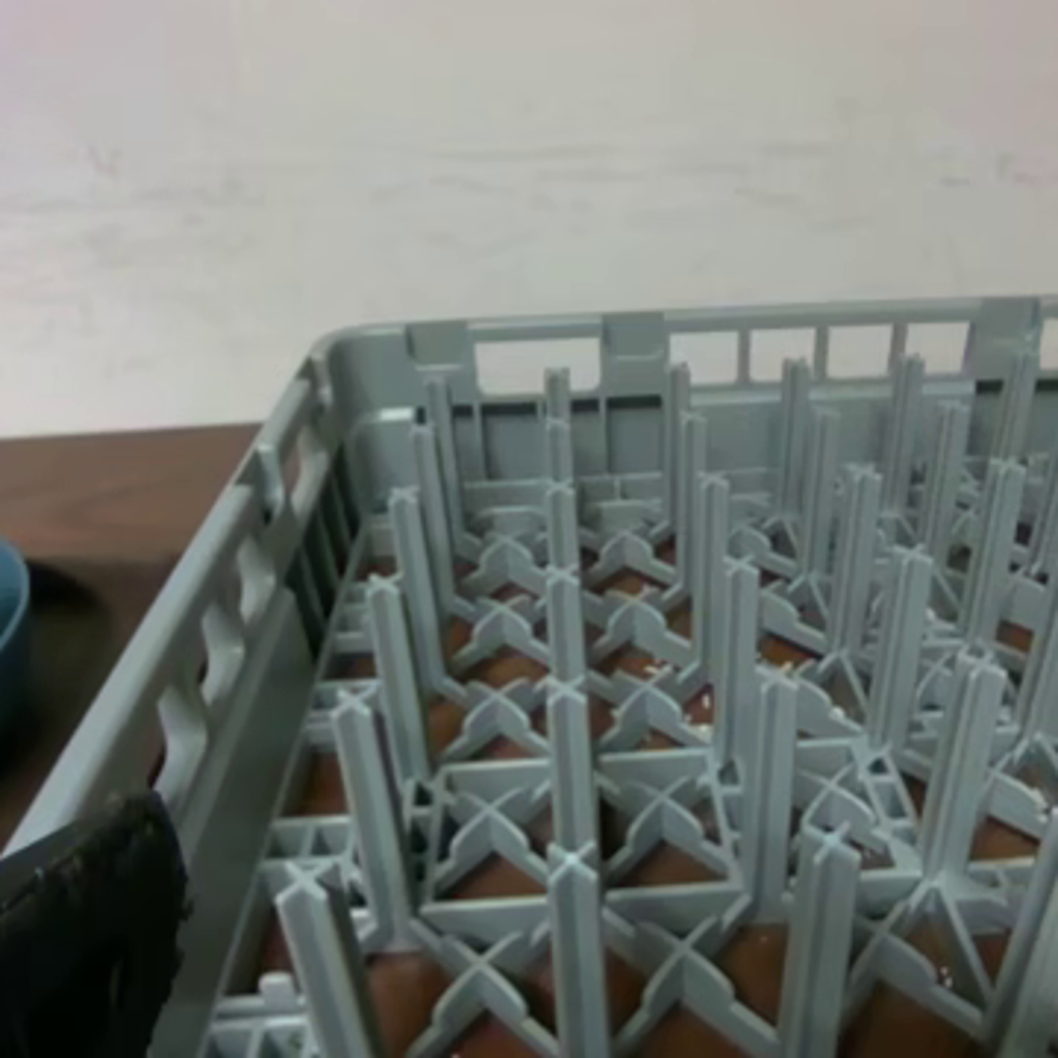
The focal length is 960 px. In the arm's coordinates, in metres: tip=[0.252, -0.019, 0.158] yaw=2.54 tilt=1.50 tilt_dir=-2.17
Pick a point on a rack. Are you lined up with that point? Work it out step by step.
Rack: at (671, 589)
Where the gripper would land if it went straight down: below the picture
Gap right in the picture ≈ 0.007 m
Gap up in the picture ≈ 0.276 m
Picture right, in the arm's axes = (cos(yaw), sin(yaw)) = (cos(2.54), sin(2.54)) = (-0.824, 0.566)
Picture up, in the arm's axes = (-sin(yaw), cos(yaw)) = (-0.566, -0.824)
Move = gap right × picture right + gap up × picture up = 0.007 × (-0.824, 0.566) + 0.276 × (-0.566, -0.824) = (-0.162, -0.223) m
Goal = tip + move = (0.252, -0.019) + (-0.162, -0.223) = (0.090, -0.242) m
Distance to move = √((-0.162)² + (-0.223)²) = 0.276 m
Lined up (within 0.02 m)? 0.276 ≥ 0.02, so no
